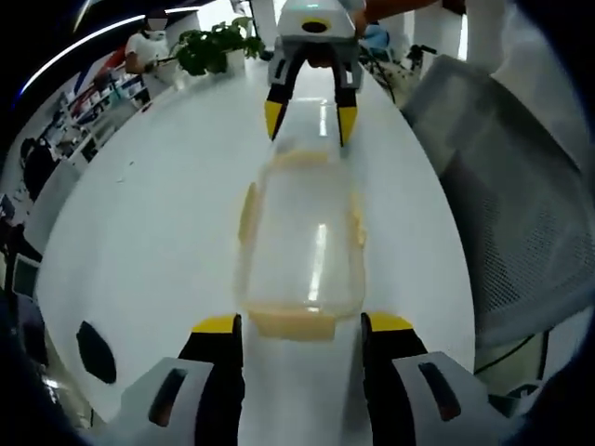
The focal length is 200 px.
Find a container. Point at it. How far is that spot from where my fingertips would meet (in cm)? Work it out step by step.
Where the fingertips would meet: at (298, 300), depth ≈ 12.4 cm
Container: at (300, 274), depth ≈ 16.6 cm
Ahead = object depth − fingertip depth = 16.6 − 12.4 = 4.2 cm
Right of the fingertips ≈ 0.1 cm
Down from the fingertips ≈ -0.7 cm
Straight-line distance = √(ahead² + right² + down²) = √(4.2² + 0.1² + (-0.7)²) = 4.3 cm
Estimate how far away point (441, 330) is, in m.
0.124
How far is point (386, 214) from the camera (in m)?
0.193
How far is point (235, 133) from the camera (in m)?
0.303
